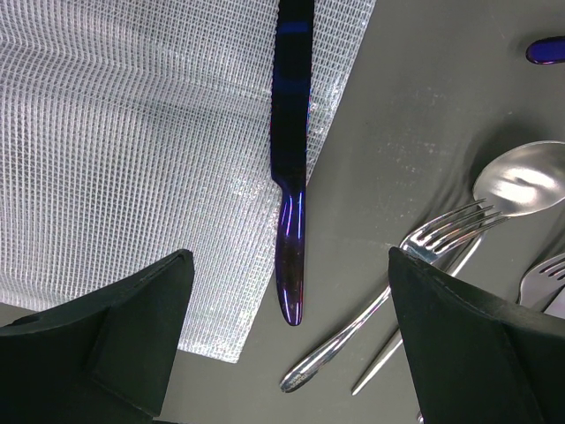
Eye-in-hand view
Query: Let me know whether the desk located at <397, 106> is farther from the camera than 30 centimetres. Return a boolean.
Result: False
Query: Let me know whether the silver fork located at <441, 234> is farther from the camera than 10 centimetres. Return a boolean.
Result: True
Query: Let me know whether the spot at <94, 178> is farther from the camera than 40 centimetres. Return a boolean.
Result: False
Query: Let me know whether the dark blue knife located at <291, 132> is farther from the camera than 31 centimetres. Return a boolean.
Result: False
Query: Let me know whether the silver spoon located at <525, 180> is farther from the camera than 30 centimetres. Return a boolean.
Result: False
Query: Let me know whether the spot at <199, 126> is farther from the camera than 11 centimetres. Return a boolean.
Result: True
